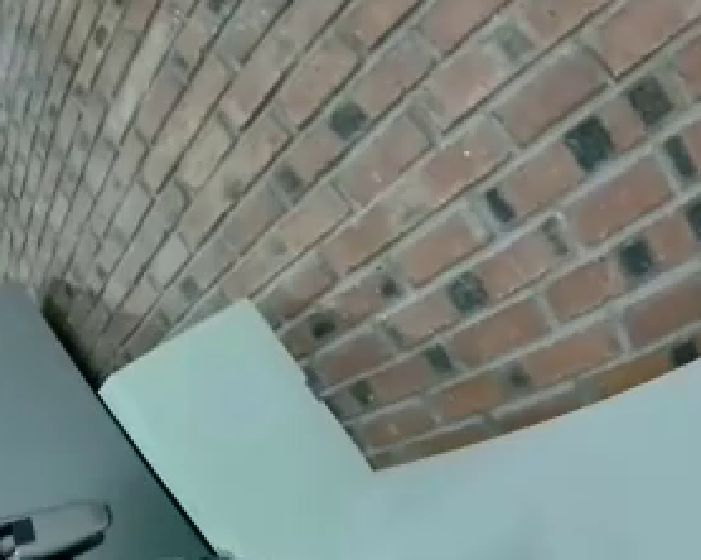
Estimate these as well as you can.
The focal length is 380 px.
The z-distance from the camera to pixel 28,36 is 57.4 cm.
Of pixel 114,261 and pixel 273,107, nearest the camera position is pixel 273,107.
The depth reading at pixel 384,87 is 44.2 cm.
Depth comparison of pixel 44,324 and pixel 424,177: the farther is pixel 44,324.
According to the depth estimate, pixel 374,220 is 48.8 cm from the camera.
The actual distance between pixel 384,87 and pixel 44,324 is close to 87.8 cm.
